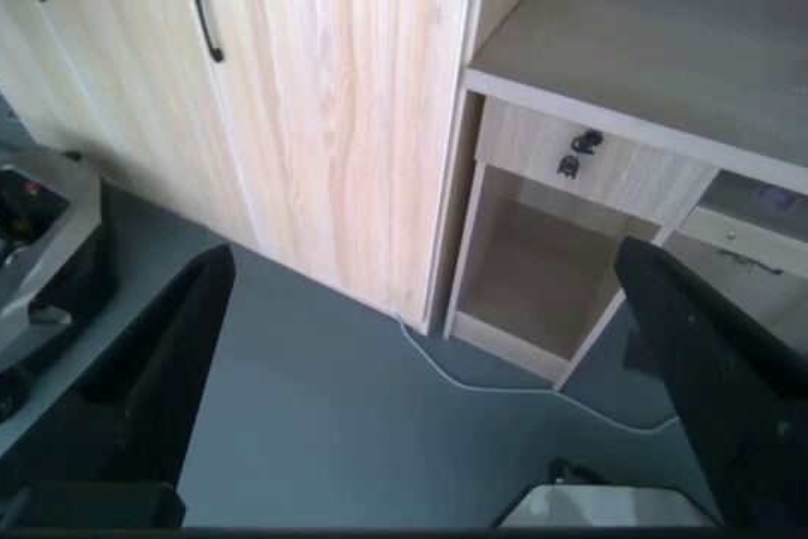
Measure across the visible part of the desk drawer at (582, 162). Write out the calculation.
Real size ≈ 29.7 cm
Endpoints: (480, 130), (697, 199)
Size in pixels = √((697 - 480)² + (199 - 130)²) = 228 px
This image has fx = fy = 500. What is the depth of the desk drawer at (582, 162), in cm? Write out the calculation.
Depth = focal length · real size / size in pixels = 500 · 29.7 / 228 = 65.1 cm
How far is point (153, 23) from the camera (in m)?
0.84
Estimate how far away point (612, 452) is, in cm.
105.3
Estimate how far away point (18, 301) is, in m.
0.97
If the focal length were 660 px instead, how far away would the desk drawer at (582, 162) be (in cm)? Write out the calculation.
Depth = focal length · real size / size in pixels = 660 · 29.7 / 228 = 86.0 cm
